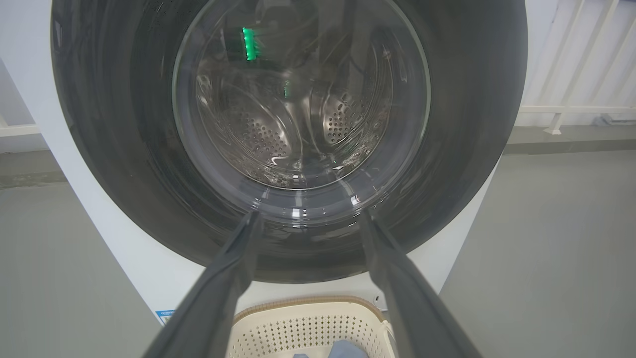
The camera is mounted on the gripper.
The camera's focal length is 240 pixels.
From the spot at pixel <95, 344>, how far is the door at <472, 163>?
=> 782 millimeters
distance camera the spot at pixel <95, 344>
=> 487 millimeters
the door at <472, 163> or the spot at pixel <437, 34> nearer to camera
=> the spot at pixel <437, 34>
How far off is the spot at pixel <330, 68> from whoever took this picture?
=> 293 millimeters
Figure out whether the spot at pixel <439, 148> or the spot at pixel <447, 72> is nearer the camera.
=> the spot at pixel <447, 72>
Need depth of the spot at pixel <517, 177> from the camera.
=> 1026 millimeters
